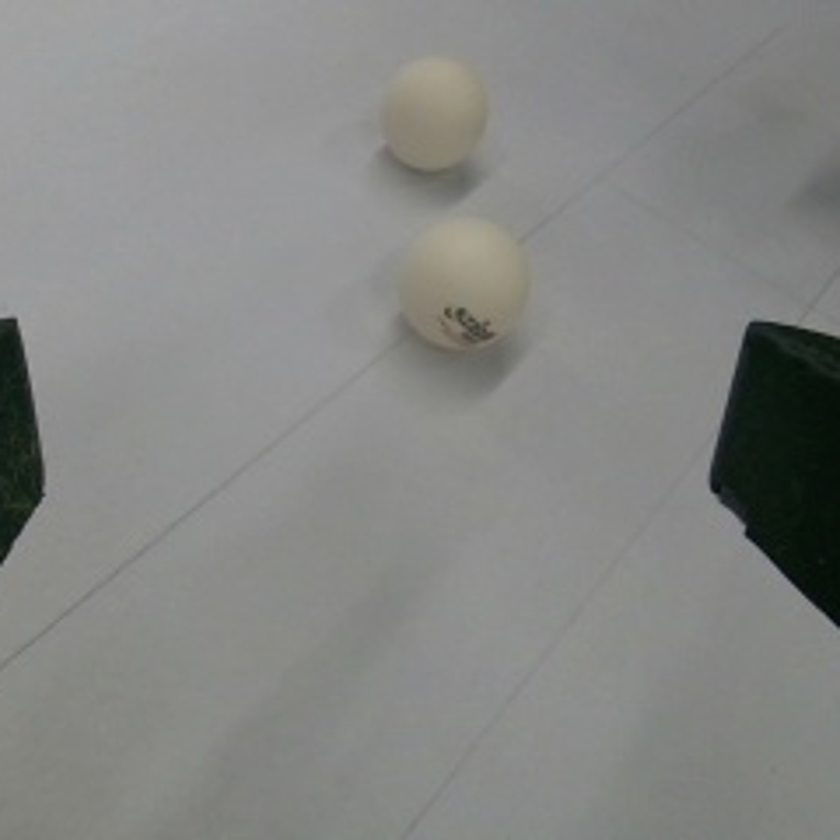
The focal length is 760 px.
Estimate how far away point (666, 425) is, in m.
0.237
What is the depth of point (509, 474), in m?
0.221
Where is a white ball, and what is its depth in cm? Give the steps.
Pixel: (435, 110)
Edge pixels: (435, 57), (435, 169)
Apparent span = 169 - 57 = 112 px
True span ≈ 3.8 cm
Distance = focal length × true span / apparent span = 760 × 3.8 / 112 = 25.8 cm
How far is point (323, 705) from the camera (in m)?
0.179
